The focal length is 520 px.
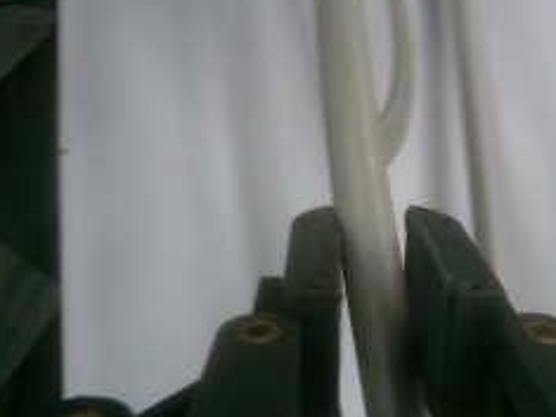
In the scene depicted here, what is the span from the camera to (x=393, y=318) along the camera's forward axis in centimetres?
8.5

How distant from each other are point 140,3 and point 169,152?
82 mm

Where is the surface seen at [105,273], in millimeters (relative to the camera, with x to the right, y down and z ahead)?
(-70, 27, 217)

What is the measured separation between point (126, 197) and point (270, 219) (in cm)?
6.3

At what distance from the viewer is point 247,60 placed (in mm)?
240

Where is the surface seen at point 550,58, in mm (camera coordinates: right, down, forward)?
(123, -68, 222)

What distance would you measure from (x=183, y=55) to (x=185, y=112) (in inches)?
1.18

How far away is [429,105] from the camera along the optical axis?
0.222 meters

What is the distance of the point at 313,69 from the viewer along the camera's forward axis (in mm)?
234

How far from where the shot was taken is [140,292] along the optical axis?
0.694 feet

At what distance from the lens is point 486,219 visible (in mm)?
203

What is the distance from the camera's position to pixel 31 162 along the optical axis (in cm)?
31.0

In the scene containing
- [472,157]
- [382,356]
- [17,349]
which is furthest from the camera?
[17,349]

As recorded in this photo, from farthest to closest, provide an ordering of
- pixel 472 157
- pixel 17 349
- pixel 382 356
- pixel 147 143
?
pixel 17 349
pixel 147 143
pixel 472 157
pixel 382 356

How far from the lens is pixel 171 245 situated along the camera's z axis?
0.709 feet

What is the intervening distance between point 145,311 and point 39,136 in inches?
6.29

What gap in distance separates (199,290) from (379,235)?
133mm

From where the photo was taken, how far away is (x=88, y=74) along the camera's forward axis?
0.247 m

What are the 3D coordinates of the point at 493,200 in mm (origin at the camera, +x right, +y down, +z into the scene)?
(89, -3, 205)

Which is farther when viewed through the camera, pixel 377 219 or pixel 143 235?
pixel 143 235

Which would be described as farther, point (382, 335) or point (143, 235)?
point (143, 235)

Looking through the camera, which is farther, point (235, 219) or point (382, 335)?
point (235, 219)

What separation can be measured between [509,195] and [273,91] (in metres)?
0.112
